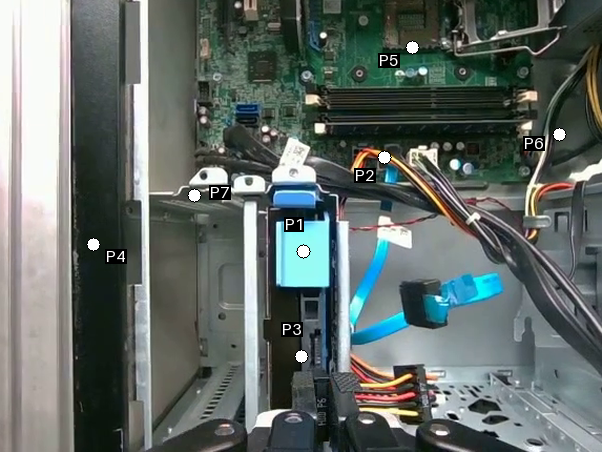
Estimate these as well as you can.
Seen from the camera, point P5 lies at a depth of 11.9 inches.
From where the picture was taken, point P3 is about 6.6 inches away.
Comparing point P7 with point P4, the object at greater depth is point P7.
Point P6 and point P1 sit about 9.8 inches from each other.
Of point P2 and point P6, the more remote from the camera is point P6.
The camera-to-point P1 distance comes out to 6.5 inches.
